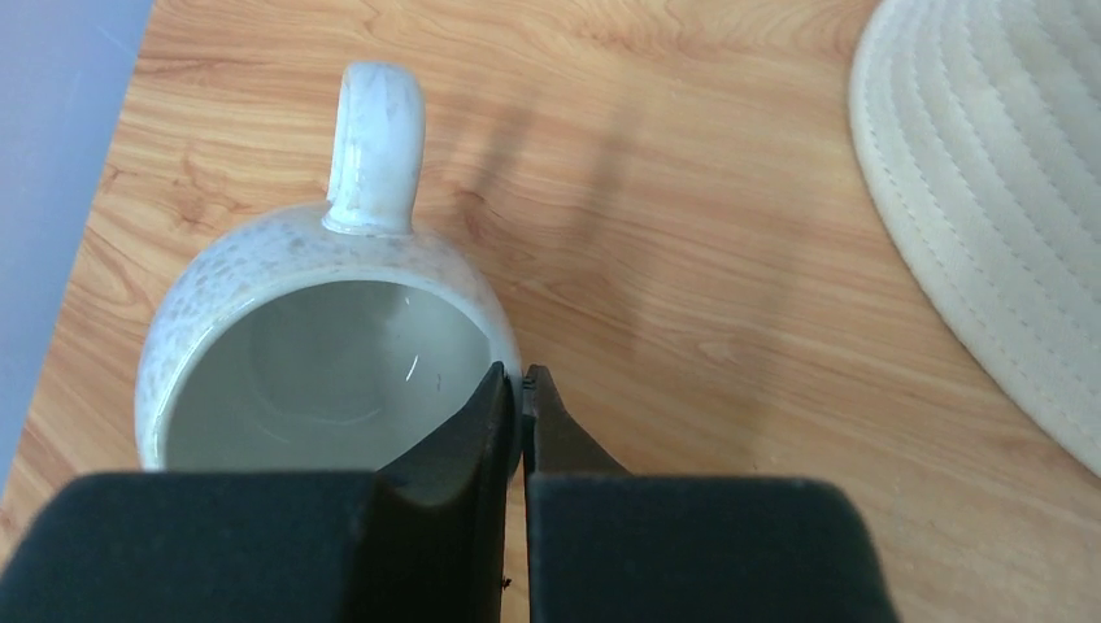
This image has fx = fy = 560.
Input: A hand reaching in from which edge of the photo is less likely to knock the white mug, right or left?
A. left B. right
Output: B.
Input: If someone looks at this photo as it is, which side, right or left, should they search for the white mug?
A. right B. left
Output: B.
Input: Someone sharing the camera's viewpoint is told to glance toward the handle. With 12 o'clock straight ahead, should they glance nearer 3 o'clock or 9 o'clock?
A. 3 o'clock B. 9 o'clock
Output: B.
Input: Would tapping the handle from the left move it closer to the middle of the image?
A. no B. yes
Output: B.
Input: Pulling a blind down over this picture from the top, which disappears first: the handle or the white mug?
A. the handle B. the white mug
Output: A.
